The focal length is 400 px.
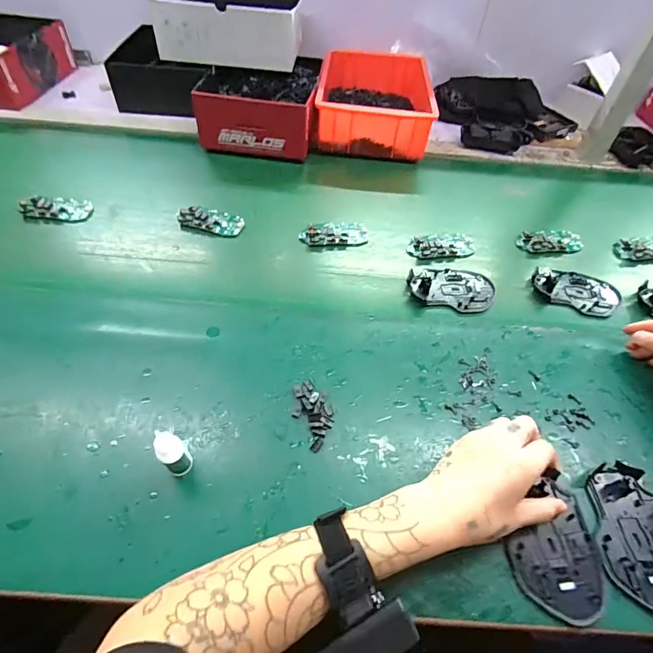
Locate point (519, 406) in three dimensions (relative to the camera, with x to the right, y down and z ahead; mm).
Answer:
(207, 86, 432)

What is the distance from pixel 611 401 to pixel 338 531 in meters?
0.343

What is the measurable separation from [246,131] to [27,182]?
1.149 feet

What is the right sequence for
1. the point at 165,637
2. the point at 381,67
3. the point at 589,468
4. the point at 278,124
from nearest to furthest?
the point at 165,637
the point at 589,468
the point at 278,124
the point at 381,67

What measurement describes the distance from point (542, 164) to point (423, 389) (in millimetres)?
587

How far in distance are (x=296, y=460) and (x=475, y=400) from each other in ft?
0.662

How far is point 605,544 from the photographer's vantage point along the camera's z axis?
351 mm

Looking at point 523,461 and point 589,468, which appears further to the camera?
point 589,468

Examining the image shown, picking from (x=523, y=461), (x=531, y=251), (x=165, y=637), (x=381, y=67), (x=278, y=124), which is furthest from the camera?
(x=381, y=67)

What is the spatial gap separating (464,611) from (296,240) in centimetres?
46.2

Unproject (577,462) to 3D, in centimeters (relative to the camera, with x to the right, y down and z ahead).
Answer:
(24.9, 13.5, 39.9)

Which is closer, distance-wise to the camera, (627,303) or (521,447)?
(521,447)

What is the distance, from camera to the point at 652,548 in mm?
352

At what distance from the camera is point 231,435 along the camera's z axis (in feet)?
1.289

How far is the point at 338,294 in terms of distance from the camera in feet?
1.718

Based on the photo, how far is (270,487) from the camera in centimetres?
36.6

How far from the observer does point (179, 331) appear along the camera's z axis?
46.3 cm

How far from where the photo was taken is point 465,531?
306 mm

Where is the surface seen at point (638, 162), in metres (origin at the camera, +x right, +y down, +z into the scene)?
(0.588, -0.310, 0.758)

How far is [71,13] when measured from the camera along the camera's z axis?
129.2cm

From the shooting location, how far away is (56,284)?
19.55 inches

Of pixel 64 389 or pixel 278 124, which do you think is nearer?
pixel 64 389

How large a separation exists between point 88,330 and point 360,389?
12.38 inches
